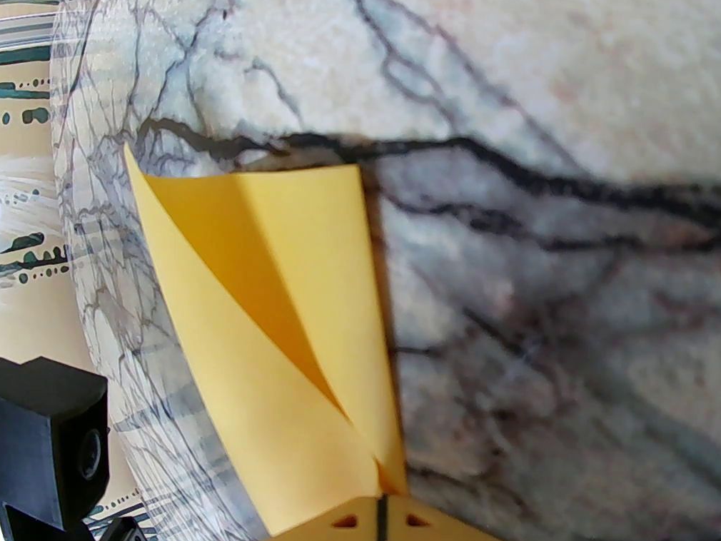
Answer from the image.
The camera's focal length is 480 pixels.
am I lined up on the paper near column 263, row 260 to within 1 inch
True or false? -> false
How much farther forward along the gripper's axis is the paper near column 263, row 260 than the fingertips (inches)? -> 1.0
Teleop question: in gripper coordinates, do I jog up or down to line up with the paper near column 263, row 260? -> up
